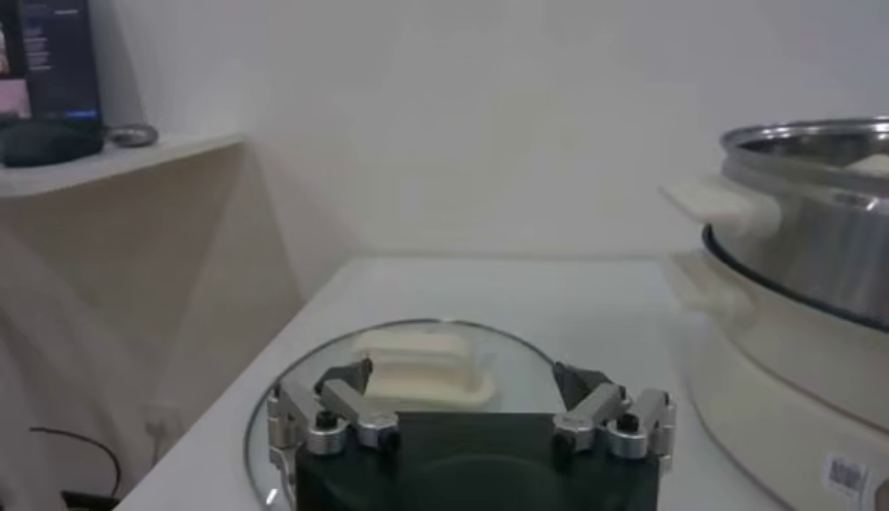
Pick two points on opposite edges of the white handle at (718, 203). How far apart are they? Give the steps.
Real size ~ 6.9 cm
Endpoints: (672, 185), (777, 227)
Size in the image = sqrt((777 - 672)**2 + (227 - 185)**2) = 113 px
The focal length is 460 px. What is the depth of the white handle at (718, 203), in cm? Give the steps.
Distance from the camera = focal length * real size / size in the image = 460 * 6.9 / 113 = 28.1 cm
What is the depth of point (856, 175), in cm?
21.7
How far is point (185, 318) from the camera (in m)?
0.85
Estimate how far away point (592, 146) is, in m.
0.63
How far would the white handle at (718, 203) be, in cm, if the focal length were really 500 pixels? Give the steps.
Distance from the camera = focal length * real size / size in the image = 500 * 6.9 / 113 = 30.5 cm
